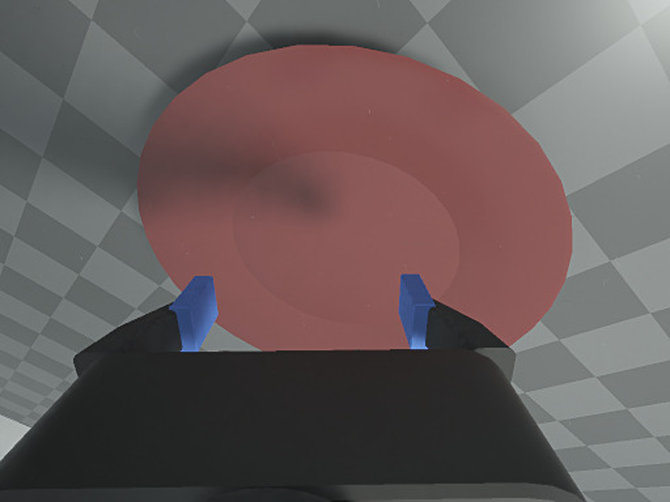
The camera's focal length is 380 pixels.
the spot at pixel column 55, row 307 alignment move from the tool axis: 26 cm to the left and 11 cm down.
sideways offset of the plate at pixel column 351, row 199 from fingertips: 2 cm to the right.
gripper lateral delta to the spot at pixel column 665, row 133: 15 cm to the right.
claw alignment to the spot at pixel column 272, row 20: 1 cm to the left and 11 cm up.
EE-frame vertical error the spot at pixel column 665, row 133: 6 cm up.
